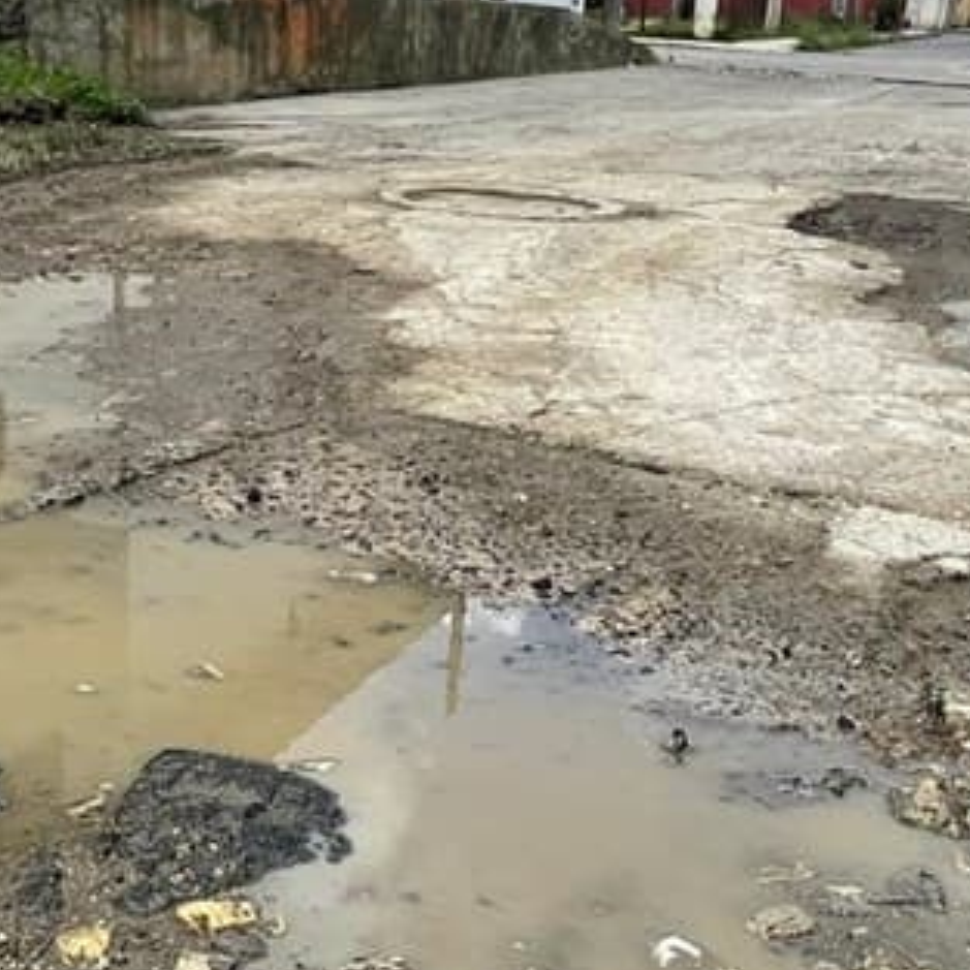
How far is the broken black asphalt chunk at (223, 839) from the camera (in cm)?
206.4
